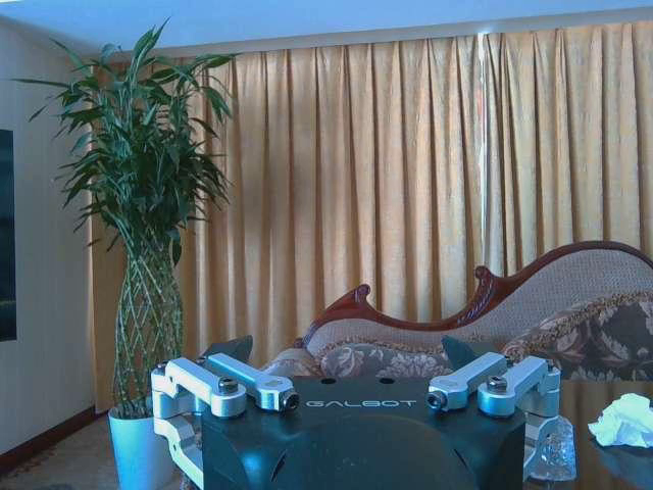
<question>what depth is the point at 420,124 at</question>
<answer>Roughly 2448 millimeters.</answer>
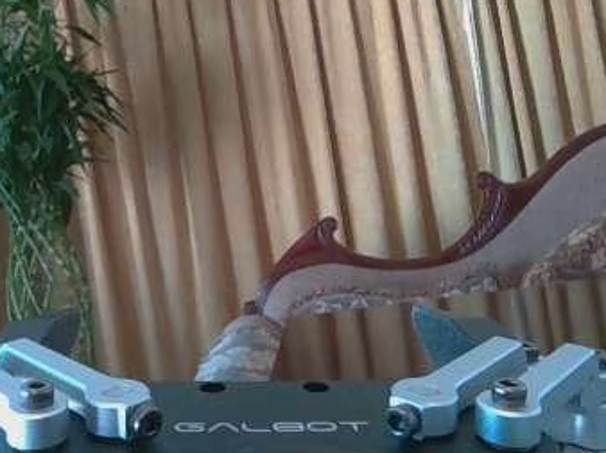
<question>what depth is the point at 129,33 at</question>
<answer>Roughly 3043 millimeters.</answer>
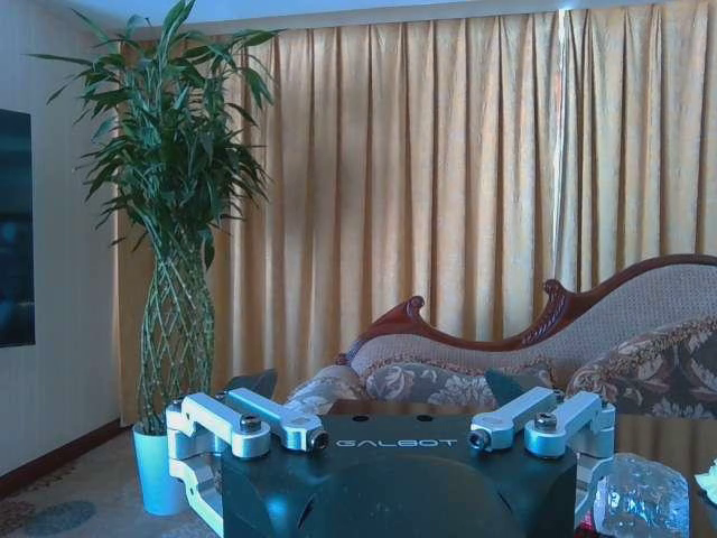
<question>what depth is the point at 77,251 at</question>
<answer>Roughly 2356 millimeters.</answer>
